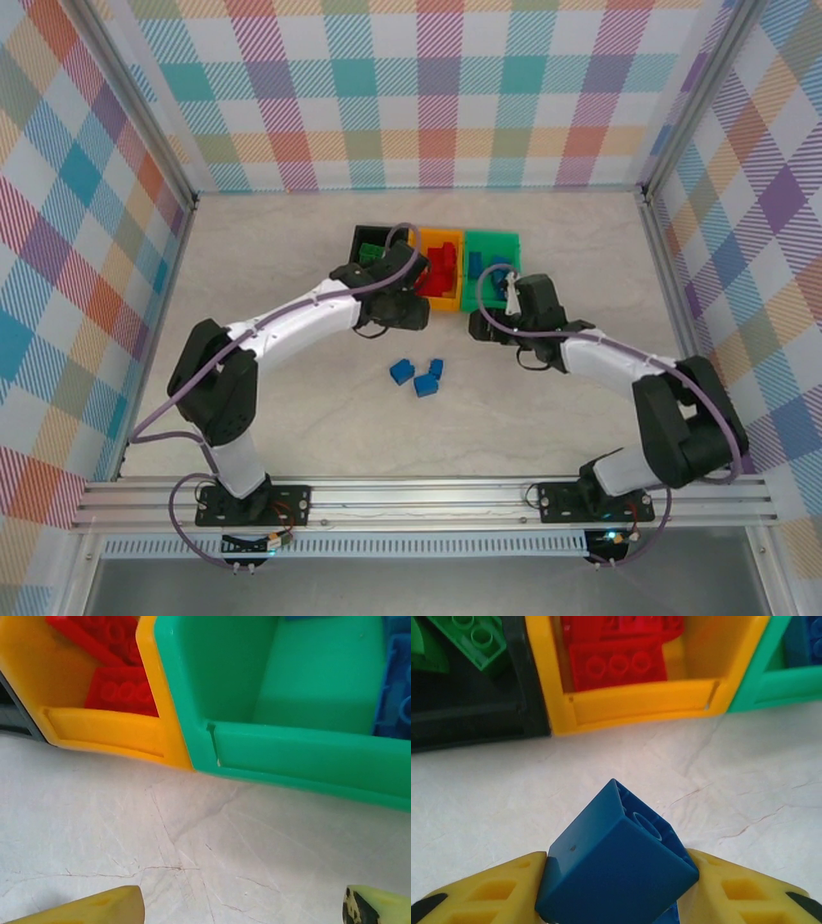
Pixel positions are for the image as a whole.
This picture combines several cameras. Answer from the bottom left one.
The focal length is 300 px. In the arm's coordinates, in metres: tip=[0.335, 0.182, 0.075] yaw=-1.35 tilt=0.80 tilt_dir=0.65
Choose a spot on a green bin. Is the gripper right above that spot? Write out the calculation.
Green bin: at (332, 761)
Where the gripper would land: (291, 888)
Gap right in the image ≈ 0.029 m
Gap up in the image ≈ 0.049 m
Image right, in the arm's axes = (cos(yaw), sin(yaw)) = (cos(-1.35), sin(-1.35)) = (0.219, -0.976)
Image up, in the arm's axes = (-sin(yaw), cos(yaw)) = (0.976, 0.219)
Move = gap right · image right + gap up · image up = 0.029 · (0.219, -0.976) + 0.049 · (0.976, 0.219) = (0.054, -0.018) m
Goal = tip + move = (0.335, 0.182) + (0.054, -0.018) = (0.389, 0.164) m
Distance to move = √(0.054² + (-0.018)²) = 0.057 m
Lined up (within 0.02 m)? 0.057 ≥ 0.02, so no
